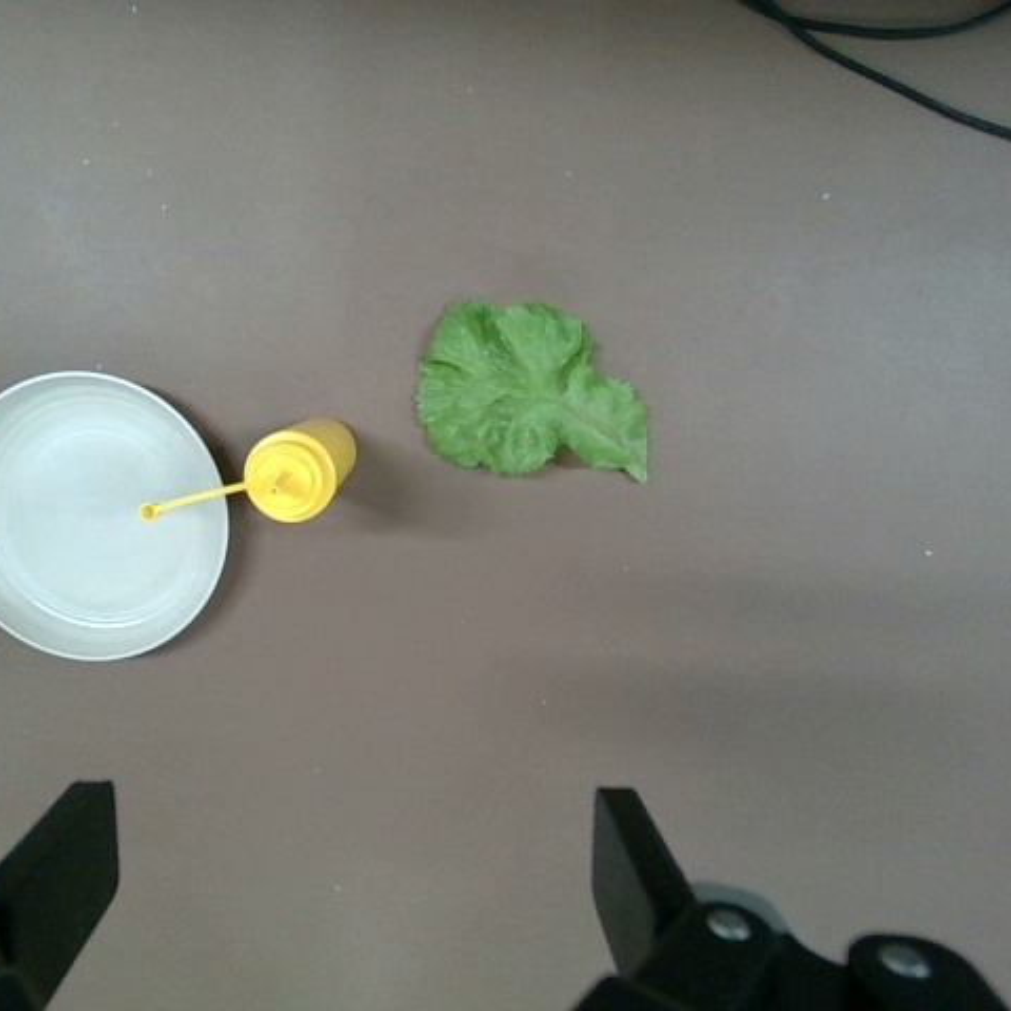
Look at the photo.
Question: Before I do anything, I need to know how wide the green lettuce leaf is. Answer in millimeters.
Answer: Close to 144 mm.

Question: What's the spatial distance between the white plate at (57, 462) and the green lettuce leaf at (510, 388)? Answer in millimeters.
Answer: Approximately 313 mm.

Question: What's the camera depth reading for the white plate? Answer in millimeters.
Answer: The depth is 560 mm.

